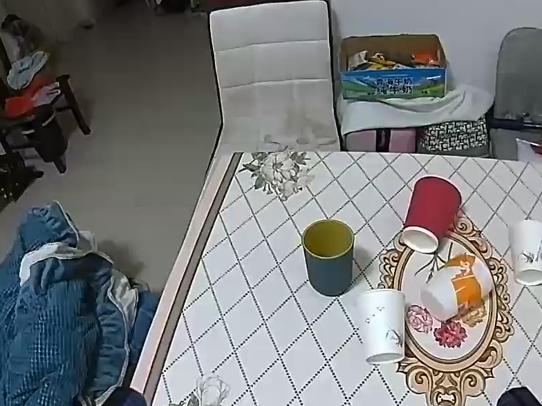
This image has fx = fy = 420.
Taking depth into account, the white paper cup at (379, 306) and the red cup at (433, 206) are 20.8cm apart.
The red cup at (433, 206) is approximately 7.7cm in width.
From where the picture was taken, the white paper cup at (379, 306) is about 56.3cm away.
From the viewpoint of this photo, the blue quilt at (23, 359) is 84.0cm away.
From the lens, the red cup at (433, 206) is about 66.2cm away.
